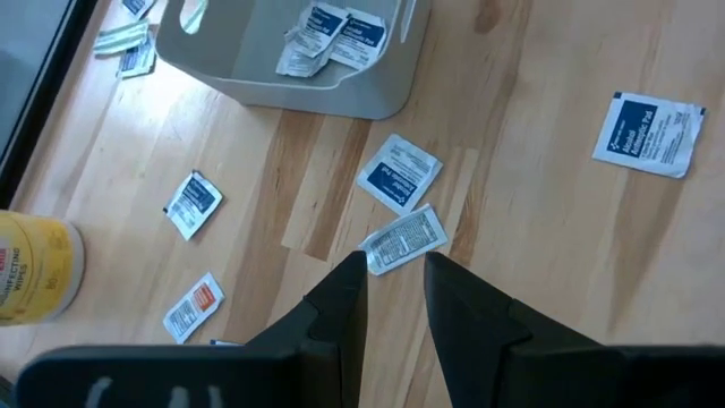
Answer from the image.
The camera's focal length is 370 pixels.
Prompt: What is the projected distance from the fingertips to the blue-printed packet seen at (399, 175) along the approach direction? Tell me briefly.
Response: To be level with the blue-printed packet seen at (399, 175), the gripper must still advance 17.7cm.

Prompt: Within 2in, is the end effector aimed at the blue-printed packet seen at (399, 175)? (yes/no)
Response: Yes

